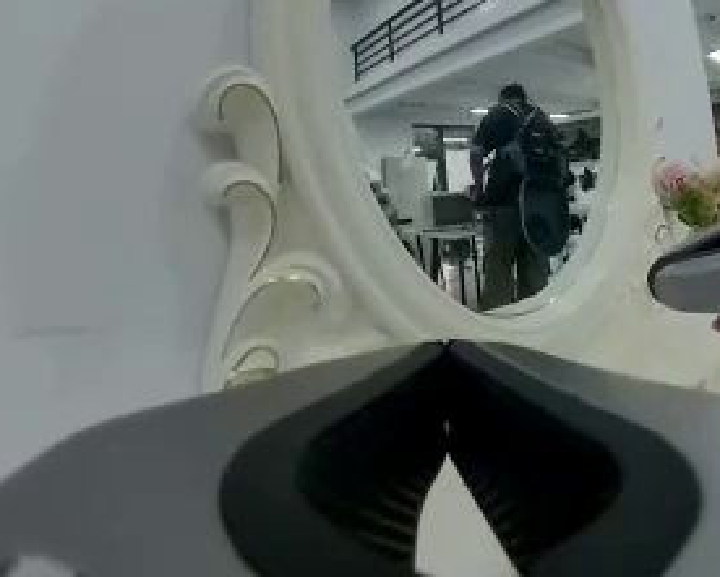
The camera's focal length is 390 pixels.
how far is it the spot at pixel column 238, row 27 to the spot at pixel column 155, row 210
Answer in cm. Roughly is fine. 15
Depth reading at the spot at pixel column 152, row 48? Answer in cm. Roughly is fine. 24
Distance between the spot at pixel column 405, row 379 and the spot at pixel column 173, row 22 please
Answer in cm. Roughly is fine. 30
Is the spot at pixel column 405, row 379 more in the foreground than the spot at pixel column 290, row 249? Yes.
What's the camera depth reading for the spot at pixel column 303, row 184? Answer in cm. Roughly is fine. 26
